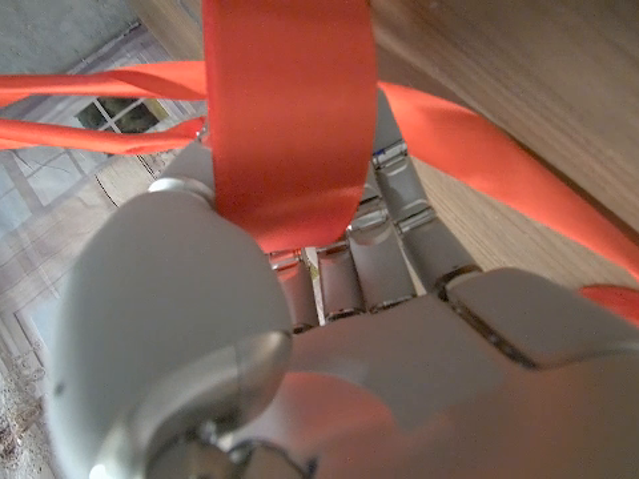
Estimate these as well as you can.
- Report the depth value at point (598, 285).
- It's 23.4 cm away.
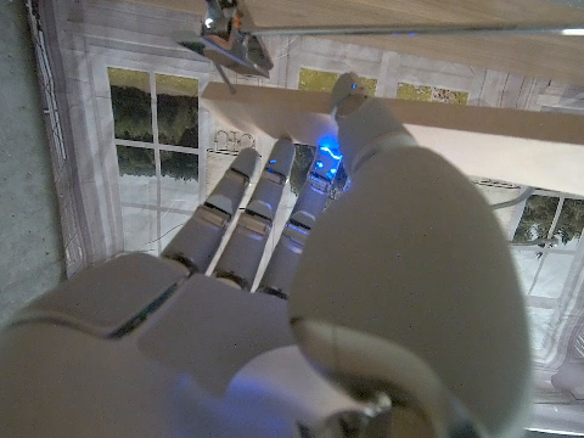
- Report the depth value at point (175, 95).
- It's 53.9 cm away.
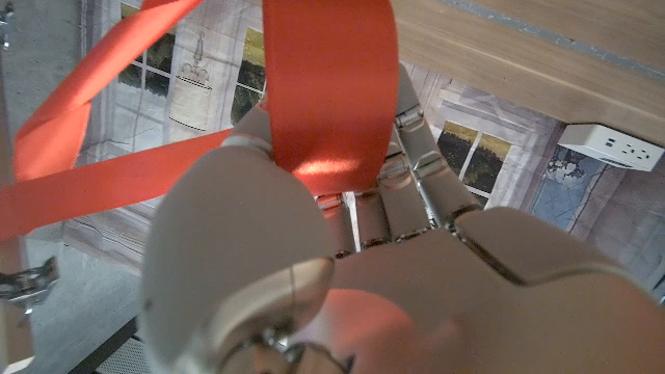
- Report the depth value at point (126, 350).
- It's 121.0 cm away.
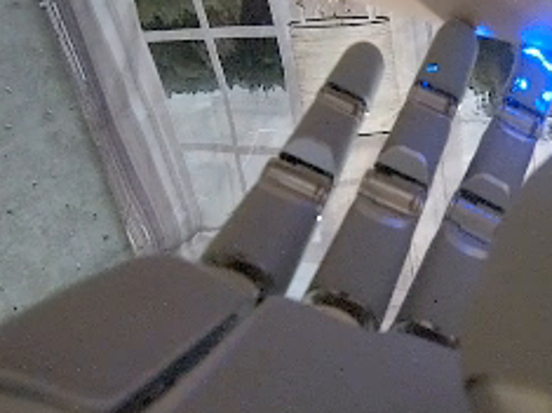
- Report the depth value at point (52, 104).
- It's 80.8 cm away.
